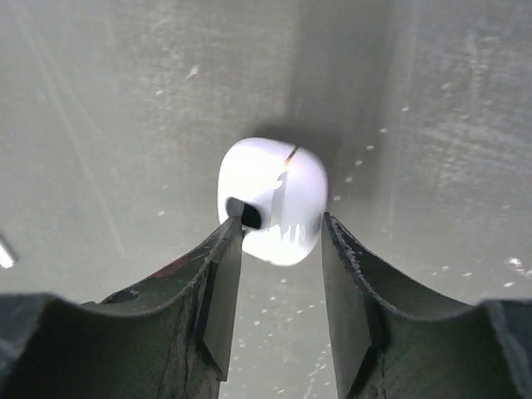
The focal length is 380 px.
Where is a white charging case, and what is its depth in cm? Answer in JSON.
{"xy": [274, 181], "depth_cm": 14.4}
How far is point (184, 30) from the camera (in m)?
0.145
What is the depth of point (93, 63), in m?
0.160
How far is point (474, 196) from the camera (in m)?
0.150
